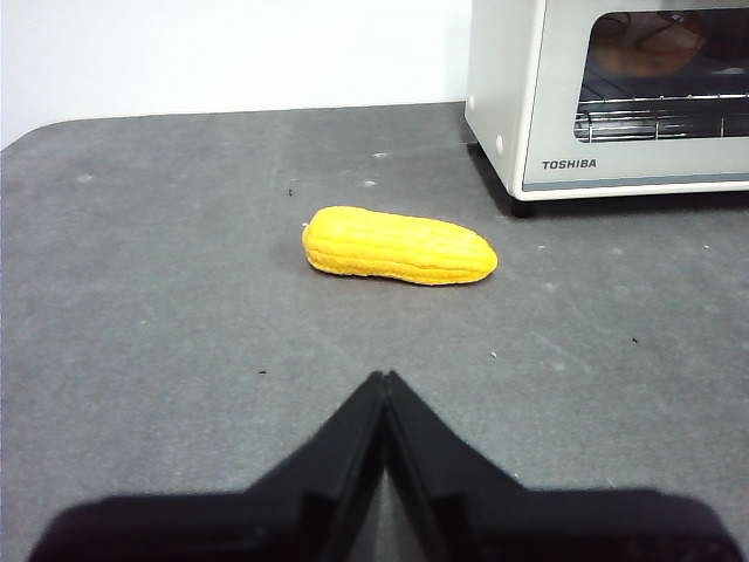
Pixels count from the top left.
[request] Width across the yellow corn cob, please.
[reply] 4.3 centimeters.
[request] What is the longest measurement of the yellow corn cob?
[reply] 13.4 centimeters.
